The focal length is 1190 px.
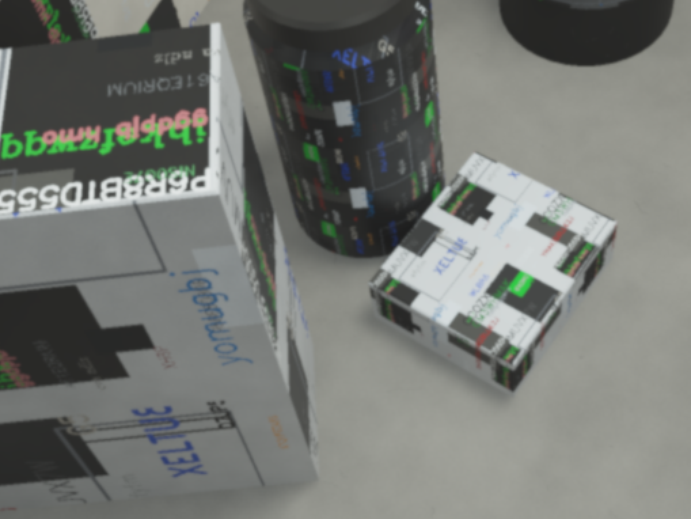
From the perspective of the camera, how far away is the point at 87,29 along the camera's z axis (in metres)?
0.545

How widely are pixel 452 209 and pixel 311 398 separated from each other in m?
0.102

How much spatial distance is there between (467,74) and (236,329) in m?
0.262

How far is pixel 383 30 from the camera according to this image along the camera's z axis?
0.426 meters

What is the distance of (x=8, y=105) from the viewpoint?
34.5 cm

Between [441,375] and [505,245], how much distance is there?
62 millimetres

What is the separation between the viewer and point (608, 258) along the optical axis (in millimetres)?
522

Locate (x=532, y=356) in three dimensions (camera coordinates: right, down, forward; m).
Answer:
(0.077, 0.040, 0.492)

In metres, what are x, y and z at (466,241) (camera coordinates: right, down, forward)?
(0.051, -0.008, 0.506)

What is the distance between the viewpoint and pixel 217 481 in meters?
0.483

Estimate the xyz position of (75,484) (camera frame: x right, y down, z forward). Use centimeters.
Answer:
(-10.8, 9.0, 47.7)

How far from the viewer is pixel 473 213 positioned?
51.3 cm

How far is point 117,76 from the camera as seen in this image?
0.346 m

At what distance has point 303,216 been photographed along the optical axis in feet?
1.748

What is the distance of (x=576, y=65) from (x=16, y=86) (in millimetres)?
323

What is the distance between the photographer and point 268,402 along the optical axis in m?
0.426
